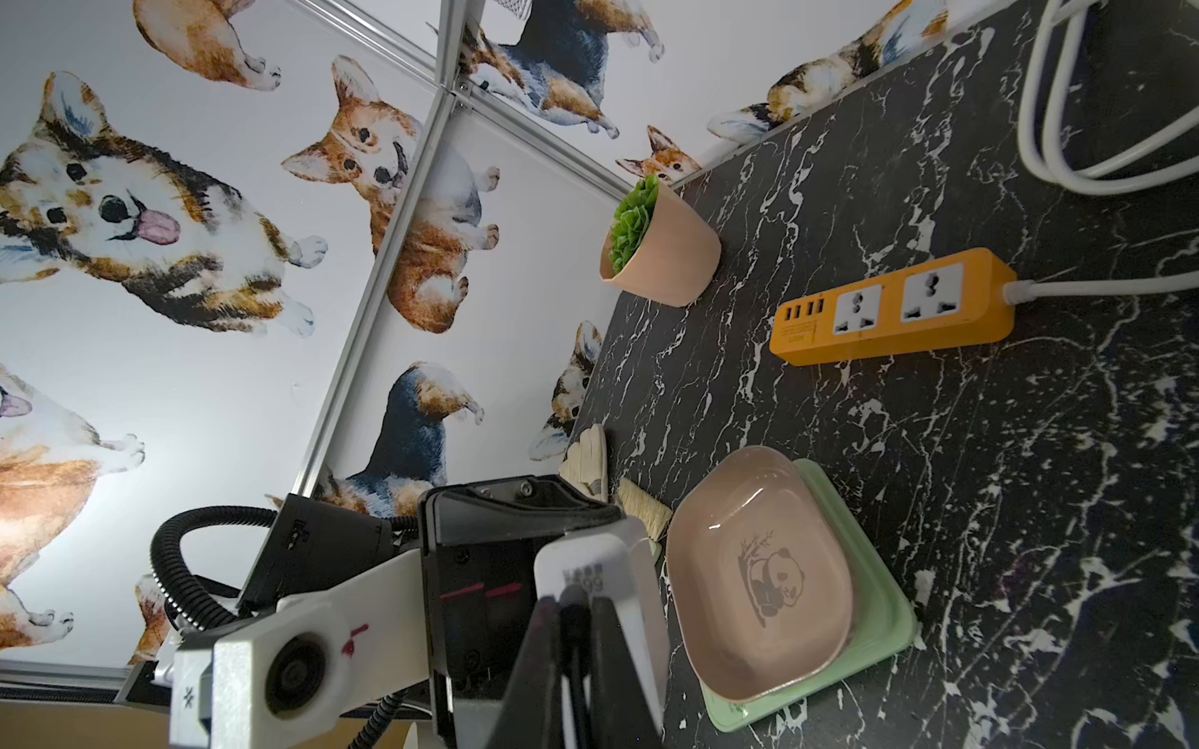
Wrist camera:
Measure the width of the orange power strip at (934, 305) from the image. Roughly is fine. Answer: 5 cm
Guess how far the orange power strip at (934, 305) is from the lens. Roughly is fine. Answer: 28 cm
